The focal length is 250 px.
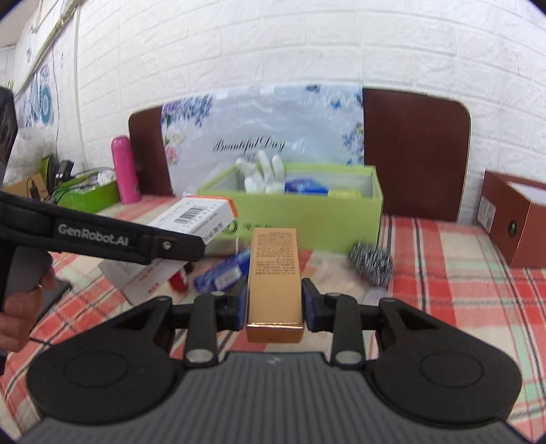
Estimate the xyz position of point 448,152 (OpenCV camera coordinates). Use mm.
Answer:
(320, -129, 373)

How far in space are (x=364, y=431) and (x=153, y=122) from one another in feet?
2.356

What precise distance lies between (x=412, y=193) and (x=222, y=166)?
41.0 centimetres

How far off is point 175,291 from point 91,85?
2.840ft

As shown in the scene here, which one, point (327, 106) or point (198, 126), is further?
point (198, 126)

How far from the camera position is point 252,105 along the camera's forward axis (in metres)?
0.476

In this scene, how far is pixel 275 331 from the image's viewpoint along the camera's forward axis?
11.5cm

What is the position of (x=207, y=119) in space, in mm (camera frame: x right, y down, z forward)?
(-149, -230, 523)

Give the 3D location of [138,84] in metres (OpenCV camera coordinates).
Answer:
(-0.391, -0.396, 0.576)

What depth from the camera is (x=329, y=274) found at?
0.324 meters

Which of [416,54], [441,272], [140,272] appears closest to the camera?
[140,272]

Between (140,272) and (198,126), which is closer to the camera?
(140,272)

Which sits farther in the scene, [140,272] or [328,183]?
[328,183]

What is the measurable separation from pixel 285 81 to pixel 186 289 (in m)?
0.421

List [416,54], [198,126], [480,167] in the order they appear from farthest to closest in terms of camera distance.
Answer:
[198,126], [480,167], [416,54]

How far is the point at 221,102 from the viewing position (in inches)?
19.53

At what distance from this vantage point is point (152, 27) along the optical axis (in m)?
0.482

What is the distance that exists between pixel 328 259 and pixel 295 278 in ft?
0.753

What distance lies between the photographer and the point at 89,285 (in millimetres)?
313

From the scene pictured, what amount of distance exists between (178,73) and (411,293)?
0.666 m

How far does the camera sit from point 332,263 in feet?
1.123

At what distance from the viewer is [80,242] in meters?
0.084

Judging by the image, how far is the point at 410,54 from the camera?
0.343 meters
